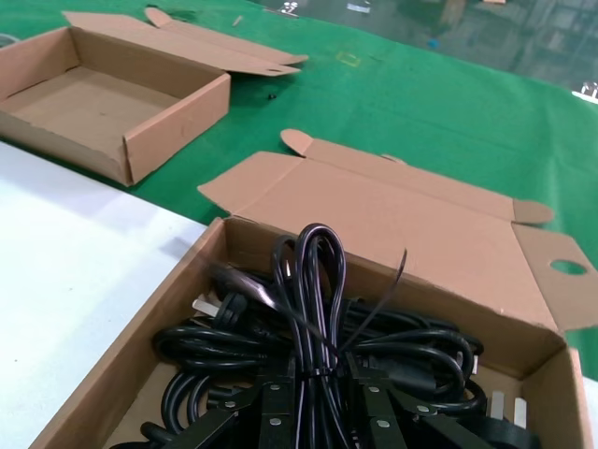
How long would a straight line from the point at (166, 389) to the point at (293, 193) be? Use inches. 7.4 in
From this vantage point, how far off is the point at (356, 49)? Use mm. 673 mm
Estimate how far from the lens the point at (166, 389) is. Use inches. 8.7 in
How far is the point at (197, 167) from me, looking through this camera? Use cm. 39.4 cm
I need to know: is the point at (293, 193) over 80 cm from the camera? no
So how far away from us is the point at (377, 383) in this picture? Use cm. 12.8 cm
